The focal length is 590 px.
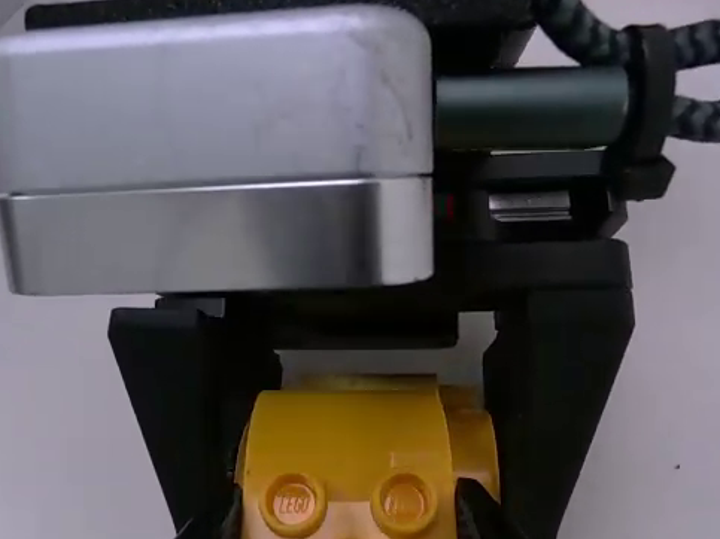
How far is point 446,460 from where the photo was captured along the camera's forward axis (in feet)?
0.306

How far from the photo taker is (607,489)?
14.5 cm

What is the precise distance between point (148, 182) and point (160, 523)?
0.361 feet

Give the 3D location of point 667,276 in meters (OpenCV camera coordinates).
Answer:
(0.098, 0.002, 0.188)

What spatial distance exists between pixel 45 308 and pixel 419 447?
164 mm

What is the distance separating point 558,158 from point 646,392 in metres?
0.087

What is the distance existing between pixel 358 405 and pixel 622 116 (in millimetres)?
63

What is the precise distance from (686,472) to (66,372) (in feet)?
0.599

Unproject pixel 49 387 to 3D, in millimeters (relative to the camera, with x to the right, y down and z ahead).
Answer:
(-99, 38, 181)

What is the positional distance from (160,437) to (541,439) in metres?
0.074

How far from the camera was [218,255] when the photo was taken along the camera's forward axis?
0.252 ft

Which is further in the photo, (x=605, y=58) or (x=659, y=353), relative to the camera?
(x=659, y=353)

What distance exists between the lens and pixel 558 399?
0.104 m

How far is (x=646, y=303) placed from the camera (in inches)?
7.18

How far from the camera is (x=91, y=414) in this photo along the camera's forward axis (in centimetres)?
17.3

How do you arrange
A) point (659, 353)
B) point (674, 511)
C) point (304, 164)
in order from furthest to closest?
point (659, 353) > point (674, 511) > point (304, 164)

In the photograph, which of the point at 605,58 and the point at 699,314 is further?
the point at 699,314

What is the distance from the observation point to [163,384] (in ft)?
0.370

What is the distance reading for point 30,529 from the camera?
0.494 ft

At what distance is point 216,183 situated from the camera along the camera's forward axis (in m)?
0.075

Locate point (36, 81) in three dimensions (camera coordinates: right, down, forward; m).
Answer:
(-0.041, -0.024, 0.074)

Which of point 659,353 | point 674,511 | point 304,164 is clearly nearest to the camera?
point 304,164

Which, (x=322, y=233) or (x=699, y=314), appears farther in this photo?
(x=699, y=314)
